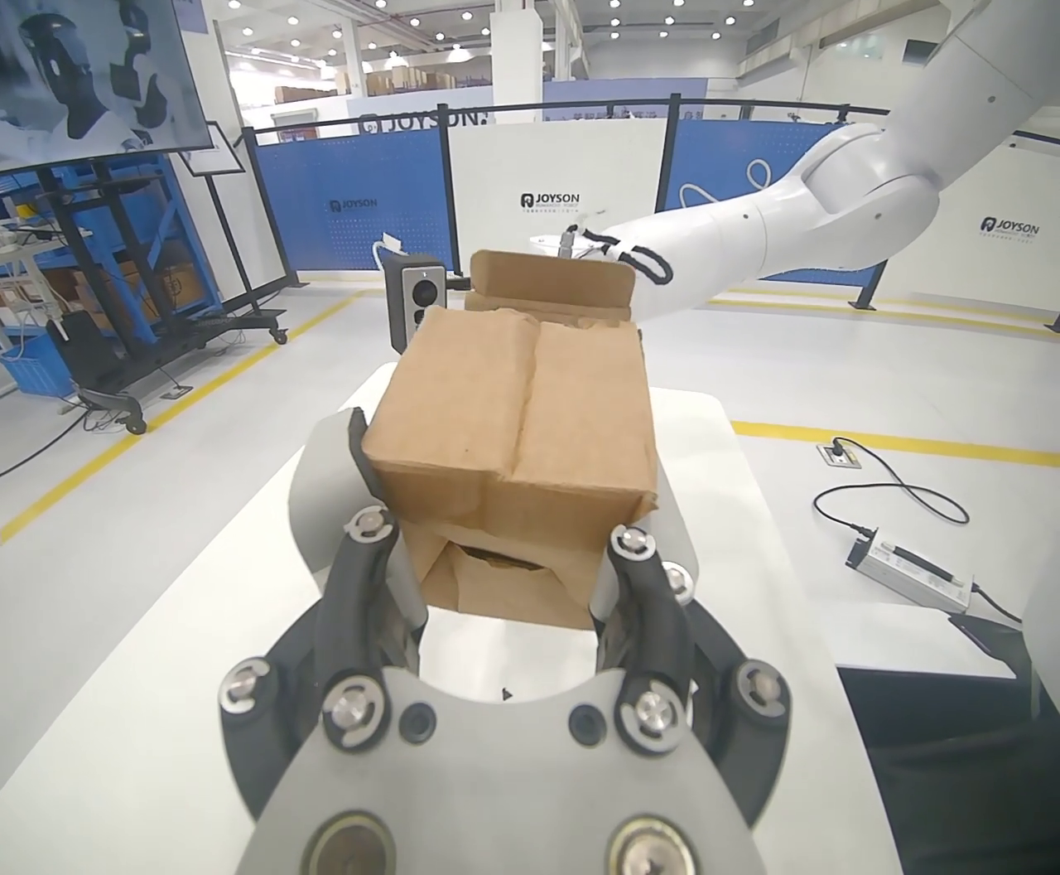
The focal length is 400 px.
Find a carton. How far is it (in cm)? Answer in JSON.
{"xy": [509, 442], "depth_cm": 9.9}
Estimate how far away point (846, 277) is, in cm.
260.8
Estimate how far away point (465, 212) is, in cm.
283.3
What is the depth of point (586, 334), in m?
0.131
